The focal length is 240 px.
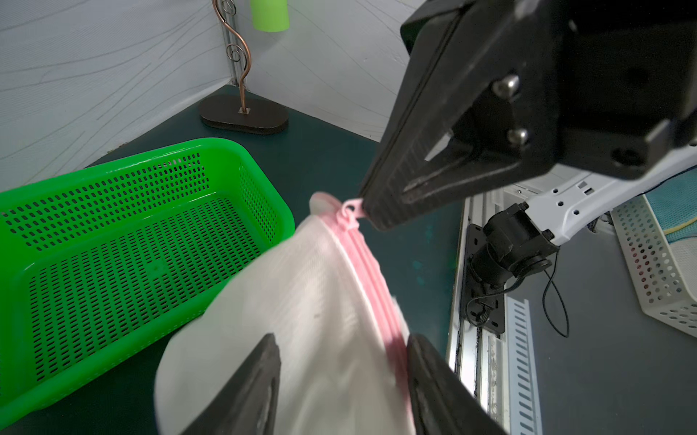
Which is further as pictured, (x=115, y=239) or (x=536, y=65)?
(x=115, y=239)

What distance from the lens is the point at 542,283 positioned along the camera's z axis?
46.5 cm

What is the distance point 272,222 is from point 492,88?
342 mm

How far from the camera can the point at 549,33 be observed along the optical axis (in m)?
0.076

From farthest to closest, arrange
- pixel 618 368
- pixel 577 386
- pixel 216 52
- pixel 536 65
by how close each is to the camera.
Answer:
pixel 216 52 > pixel 618 368 > pixel 577 386 > pixel 536 65

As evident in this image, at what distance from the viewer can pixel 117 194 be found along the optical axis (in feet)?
1.216

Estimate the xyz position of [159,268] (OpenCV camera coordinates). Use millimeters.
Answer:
(-277, 82, 366)

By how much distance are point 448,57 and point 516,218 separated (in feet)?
1.131

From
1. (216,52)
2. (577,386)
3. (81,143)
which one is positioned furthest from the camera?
(216,52)

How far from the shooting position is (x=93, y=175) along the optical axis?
13.46 inches

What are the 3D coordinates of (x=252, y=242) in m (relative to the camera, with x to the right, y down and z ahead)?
(-0.157, 0.051, 0.417)

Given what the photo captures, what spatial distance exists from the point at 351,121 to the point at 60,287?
64.6 centimetres

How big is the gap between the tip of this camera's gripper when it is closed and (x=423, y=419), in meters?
0.033

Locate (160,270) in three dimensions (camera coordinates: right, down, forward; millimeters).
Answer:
(-275, 84, 364)

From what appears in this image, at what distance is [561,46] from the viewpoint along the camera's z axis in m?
0.079

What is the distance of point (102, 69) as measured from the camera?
1.503ft

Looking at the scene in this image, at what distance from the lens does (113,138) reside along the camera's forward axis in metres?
0.515

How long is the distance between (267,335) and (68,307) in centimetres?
41.2

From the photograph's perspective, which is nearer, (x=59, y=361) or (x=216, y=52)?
(x=59, y=361)

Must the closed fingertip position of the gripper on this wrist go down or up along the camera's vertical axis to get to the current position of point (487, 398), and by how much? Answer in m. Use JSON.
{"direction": "down", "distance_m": 0.195}

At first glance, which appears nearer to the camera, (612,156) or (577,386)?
(612,156)

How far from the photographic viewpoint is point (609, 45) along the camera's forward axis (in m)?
0.072

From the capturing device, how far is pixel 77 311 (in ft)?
1.045

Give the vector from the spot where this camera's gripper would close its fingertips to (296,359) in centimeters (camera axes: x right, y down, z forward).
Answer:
(-2.0, 0.6, 0.3)

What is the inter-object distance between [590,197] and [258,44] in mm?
773

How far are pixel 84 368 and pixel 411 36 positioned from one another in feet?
1.179

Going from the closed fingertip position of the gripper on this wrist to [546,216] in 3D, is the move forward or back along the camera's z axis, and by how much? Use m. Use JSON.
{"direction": "forward", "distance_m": 0.234}
